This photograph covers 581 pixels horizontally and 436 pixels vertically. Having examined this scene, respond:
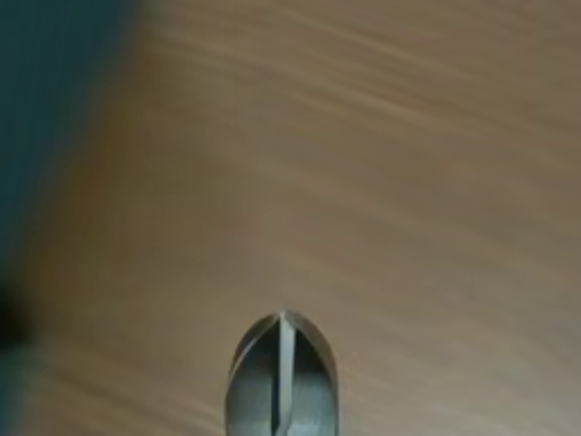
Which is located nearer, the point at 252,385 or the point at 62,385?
the point at 252,385

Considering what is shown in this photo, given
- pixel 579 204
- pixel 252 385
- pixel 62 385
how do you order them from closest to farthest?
1. pixel 252 385
2. pixel 579 204
3. pixel 62 385

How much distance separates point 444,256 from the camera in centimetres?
31.1

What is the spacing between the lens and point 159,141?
0.323 m

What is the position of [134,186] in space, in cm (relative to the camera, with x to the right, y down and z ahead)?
(-6.9, -1.4, 32.5)

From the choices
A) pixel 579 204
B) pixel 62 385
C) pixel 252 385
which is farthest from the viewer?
pixel 62 385

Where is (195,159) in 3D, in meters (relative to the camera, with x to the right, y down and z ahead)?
(-0.041, -0.025, 0.321)

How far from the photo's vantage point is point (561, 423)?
1.010 feet

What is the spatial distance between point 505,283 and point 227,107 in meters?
0.140

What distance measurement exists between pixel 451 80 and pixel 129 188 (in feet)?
0.477

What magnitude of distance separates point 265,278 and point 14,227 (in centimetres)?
10.6

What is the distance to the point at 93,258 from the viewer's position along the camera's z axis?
32.9cm

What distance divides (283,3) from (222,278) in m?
0.121

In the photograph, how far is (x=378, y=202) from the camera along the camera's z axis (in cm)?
31.3

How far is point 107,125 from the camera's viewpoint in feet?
1.067

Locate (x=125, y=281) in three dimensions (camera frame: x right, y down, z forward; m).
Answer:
(-0.074, 0.029, 0.327)

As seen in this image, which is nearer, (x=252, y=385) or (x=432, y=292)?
(x=252, y=385)

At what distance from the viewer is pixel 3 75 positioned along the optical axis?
303 mm

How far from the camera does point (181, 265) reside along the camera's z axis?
324 millimetres

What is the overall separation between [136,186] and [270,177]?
60 mm

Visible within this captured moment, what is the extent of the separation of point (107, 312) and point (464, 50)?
0.192m

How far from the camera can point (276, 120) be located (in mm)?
316

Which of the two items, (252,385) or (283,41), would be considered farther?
(283,41)
